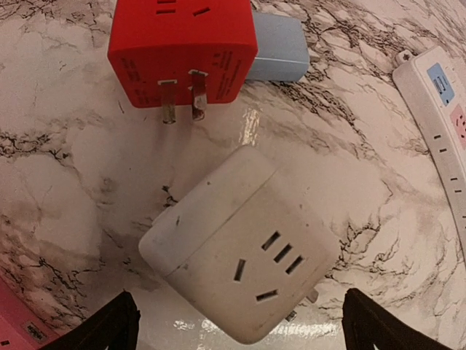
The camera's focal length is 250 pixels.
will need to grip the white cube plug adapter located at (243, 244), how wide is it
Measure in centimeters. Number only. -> 5.3
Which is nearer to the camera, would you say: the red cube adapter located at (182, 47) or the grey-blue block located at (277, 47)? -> red cube adapter
